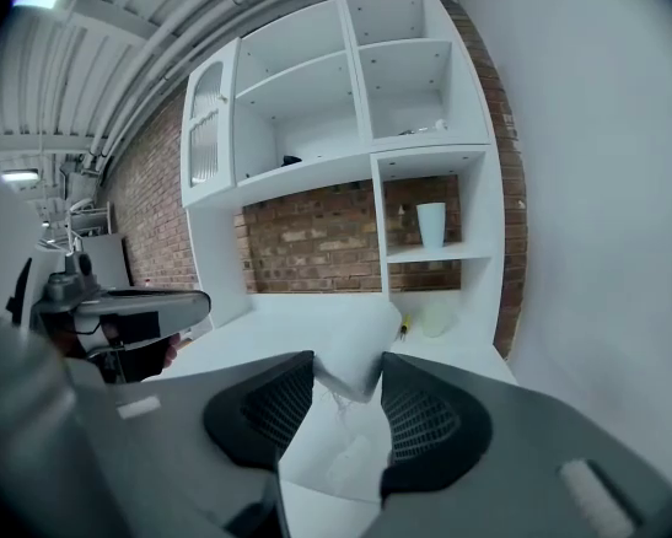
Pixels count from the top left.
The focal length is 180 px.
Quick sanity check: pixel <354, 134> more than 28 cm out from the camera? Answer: Yes.
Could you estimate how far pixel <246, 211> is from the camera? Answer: 89.8 cm.
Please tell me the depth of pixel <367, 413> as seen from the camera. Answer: 29.7 cm.
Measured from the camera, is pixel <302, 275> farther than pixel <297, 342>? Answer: Yes.
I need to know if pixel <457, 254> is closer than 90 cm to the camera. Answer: Yes.
